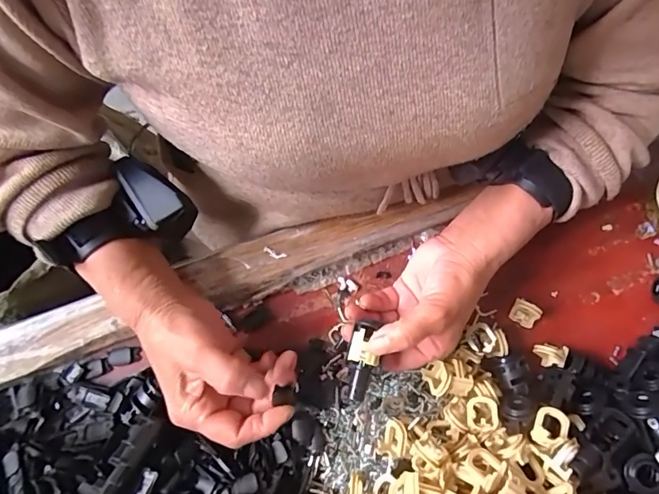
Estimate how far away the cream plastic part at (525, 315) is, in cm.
37.4
